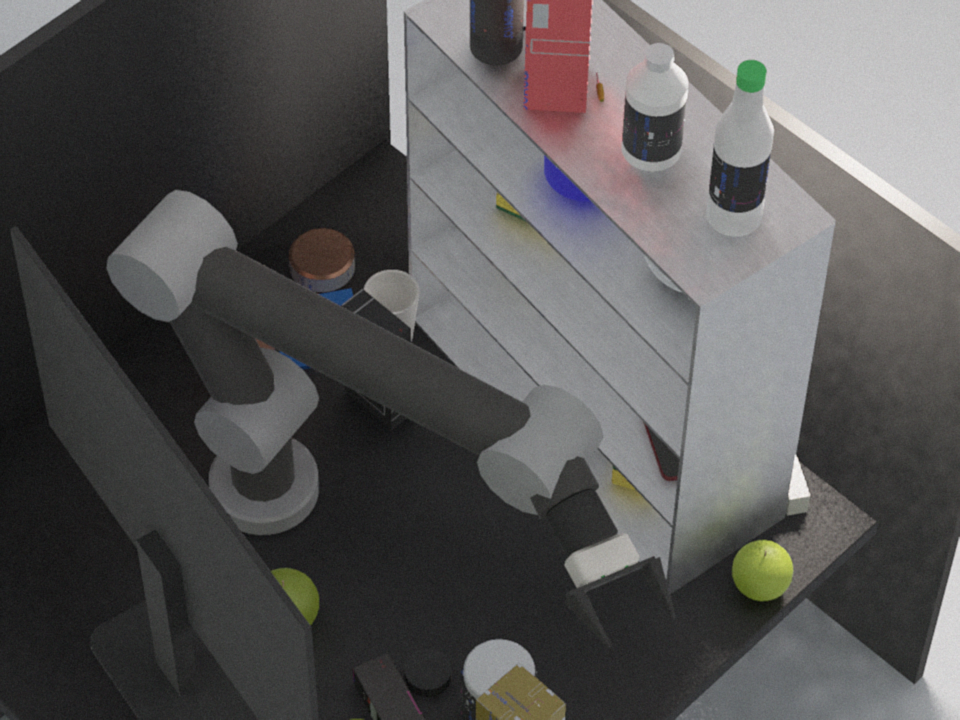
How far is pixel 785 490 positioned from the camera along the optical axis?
11.462ft

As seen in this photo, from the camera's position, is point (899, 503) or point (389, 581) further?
point (899, 503)

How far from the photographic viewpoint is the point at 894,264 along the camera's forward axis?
3.522m

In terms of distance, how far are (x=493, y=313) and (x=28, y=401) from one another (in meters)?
0.602

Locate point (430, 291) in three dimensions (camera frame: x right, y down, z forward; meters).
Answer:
(-0.064, -0.088, 3.701)

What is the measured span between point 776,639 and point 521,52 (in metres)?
1.261

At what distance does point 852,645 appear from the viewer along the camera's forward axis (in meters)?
4.158

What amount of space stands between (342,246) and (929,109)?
1.391m

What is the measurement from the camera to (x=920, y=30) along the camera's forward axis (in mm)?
4862

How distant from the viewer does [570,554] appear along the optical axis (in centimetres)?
328.0

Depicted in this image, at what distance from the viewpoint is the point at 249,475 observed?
3474mm

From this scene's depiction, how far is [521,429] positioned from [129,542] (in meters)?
0.551

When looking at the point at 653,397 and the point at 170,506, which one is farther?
the point at 653,397

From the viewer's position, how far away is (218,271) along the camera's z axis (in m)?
3.248

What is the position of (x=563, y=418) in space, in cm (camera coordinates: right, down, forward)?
(9.5, 6.7, 329.5)

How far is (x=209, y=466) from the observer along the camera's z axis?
3590 millimetres

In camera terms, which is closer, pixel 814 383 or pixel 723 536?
pixel 723 536
